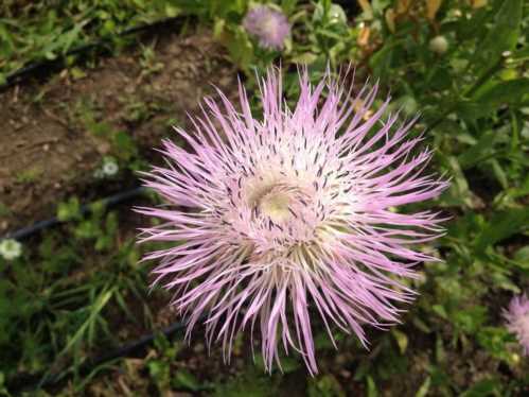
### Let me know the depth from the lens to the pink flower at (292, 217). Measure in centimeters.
24.8 centimeters

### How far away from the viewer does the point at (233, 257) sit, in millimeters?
250 millimeters

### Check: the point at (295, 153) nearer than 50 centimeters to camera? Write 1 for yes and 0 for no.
1

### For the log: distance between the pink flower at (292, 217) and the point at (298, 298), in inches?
1.1 inches

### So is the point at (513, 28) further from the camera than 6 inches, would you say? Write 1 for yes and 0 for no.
1

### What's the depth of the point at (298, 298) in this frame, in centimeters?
23.6 centimeters

